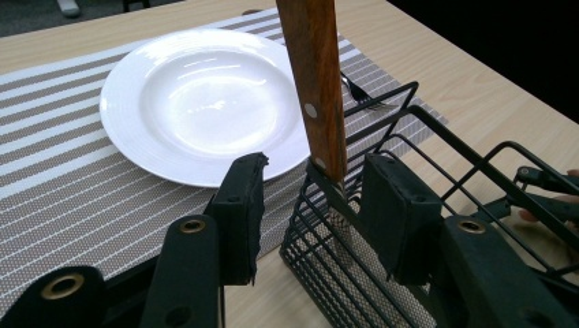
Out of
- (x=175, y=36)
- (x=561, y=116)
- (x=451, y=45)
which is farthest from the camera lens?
(x=451, y=45)

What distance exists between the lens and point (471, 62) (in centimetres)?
44.2

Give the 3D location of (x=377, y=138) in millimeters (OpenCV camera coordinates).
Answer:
(96, -28, 323)

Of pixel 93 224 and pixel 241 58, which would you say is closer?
pixel 93 224

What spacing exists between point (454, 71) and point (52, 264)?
1.635 feet

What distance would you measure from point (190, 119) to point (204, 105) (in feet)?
0.074

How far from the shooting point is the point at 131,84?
0.908ft

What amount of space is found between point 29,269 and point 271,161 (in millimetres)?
186

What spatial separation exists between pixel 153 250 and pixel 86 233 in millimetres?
53

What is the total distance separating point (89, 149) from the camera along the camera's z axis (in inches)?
10.38

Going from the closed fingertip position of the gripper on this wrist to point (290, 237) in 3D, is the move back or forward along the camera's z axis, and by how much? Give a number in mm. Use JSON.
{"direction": "forward", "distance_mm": 94}

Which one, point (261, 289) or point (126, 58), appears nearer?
point (261, 289)

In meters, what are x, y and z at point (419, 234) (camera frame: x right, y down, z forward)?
(0.033, 0.018, 0.075)

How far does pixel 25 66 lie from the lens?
0.311 m

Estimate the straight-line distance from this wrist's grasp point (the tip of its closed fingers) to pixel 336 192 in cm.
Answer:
1.4

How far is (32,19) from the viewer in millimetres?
1346

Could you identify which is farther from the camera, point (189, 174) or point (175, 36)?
point (175, 36)

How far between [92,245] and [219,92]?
18.3 cm

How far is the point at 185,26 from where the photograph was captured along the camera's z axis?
39.3cm

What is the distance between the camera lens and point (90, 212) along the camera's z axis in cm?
23.2

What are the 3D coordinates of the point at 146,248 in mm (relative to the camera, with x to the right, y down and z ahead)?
(-108, 63, 222)

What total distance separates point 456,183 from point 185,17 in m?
0.401

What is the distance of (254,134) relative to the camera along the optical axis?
291 millimetres

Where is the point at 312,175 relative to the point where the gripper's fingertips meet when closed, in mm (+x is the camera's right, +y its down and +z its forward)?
(0, -3, 15)

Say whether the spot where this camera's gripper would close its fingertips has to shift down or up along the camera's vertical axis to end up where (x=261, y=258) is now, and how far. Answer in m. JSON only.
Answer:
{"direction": "down", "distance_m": 0.066}

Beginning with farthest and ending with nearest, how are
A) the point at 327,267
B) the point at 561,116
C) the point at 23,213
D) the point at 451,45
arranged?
the point at 451,45, the point at 561,116, the point at 23,213, the point at 327,267

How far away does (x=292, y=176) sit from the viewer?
27.8 cm
